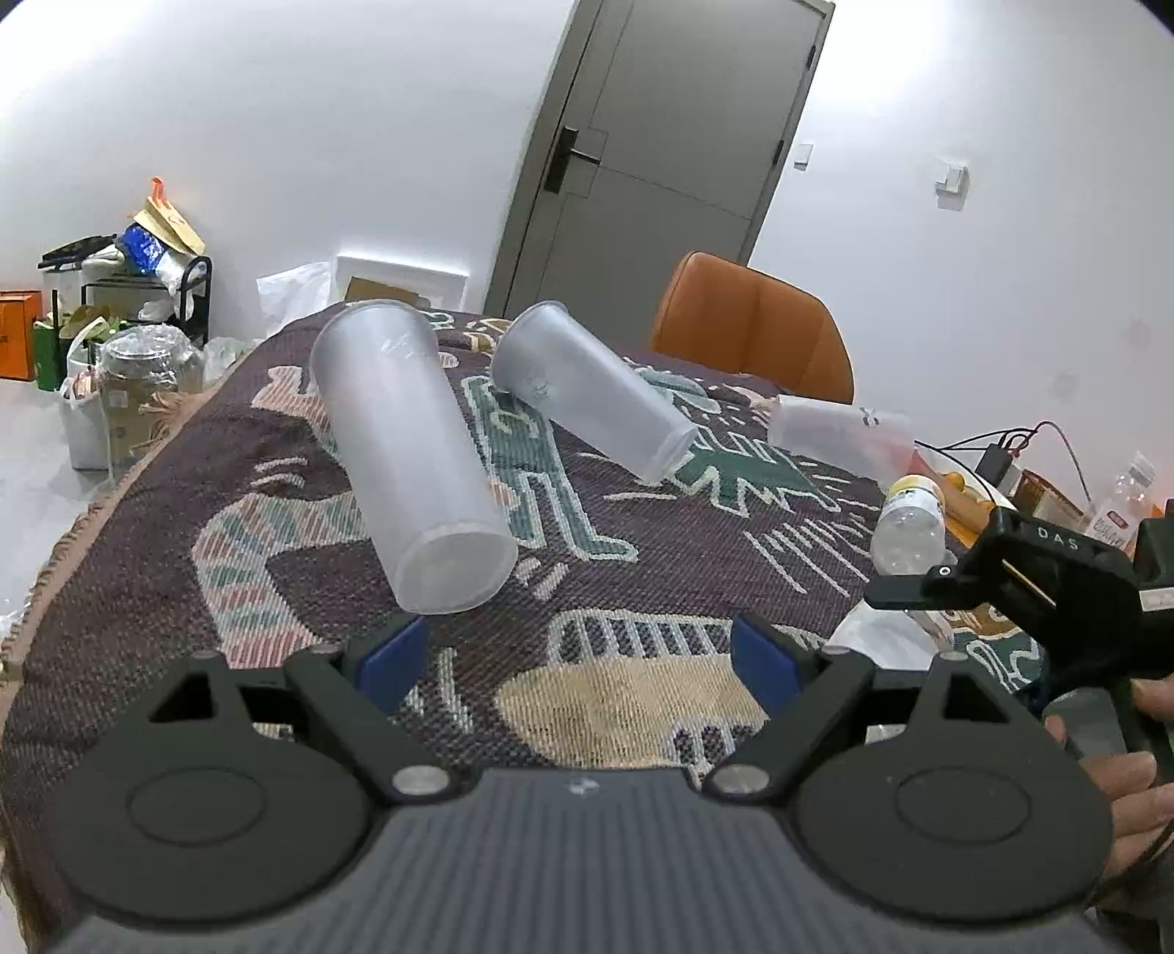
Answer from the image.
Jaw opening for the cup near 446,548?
In reality, the cup near 446,548 is 6.0 centimetres wide.
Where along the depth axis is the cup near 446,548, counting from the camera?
The cup near 446,548 appears at a camera distance of 20.7 centimetres.
